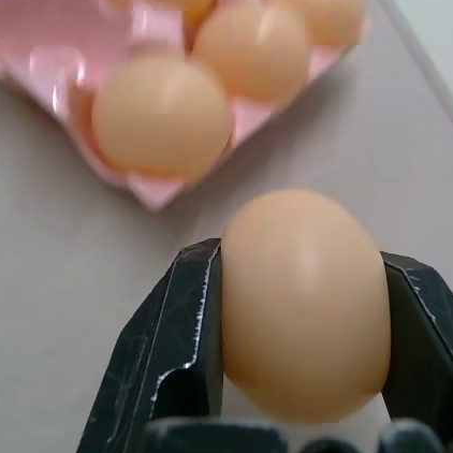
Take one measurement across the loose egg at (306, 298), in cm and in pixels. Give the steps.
Physical span ≈ 4.8 cm
Opposite edges: (306, 190), (306, 423)
Apparent span = 423 - 190 = 233 px
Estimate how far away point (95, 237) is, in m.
0.133
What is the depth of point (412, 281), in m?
0.076
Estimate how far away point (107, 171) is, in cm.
12.3
